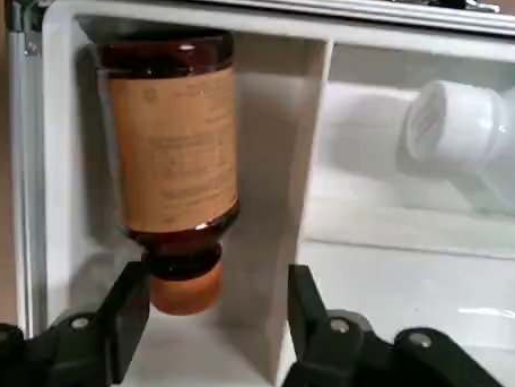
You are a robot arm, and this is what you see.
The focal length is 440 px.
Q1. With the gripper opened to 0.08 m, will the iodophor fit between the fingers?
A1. yep

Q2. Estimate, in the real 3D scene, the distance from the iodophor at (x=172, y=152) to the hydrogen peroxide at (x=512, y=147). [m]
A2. 0.107 m

